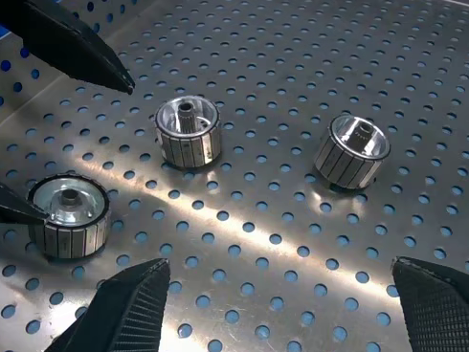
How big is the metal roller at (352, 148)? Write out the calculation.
Actual size ≈ 3.8 cm
Edge pixels: (334, 183), (368, 121)
Size in pixels = √((368 − 334)² + (183 − 121)²) = 71 px
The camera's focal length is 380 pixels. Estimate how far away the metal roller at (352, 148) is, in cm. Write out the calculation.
Distance = focal length × actual size ÷ size in pixels = 380 × 3.8 ÷ 71 = 20.3 cm
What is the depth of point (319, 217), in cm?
20.8
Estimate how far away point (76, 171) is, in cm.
21.9
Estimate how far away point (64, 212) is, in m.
0.178
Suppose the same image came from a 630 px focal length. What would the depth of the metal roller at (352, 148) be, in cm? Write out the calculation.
Distance = focal length × actual size ÷ size in pixels = 630 × 3.8 ÷ 71 = 33.7 cm
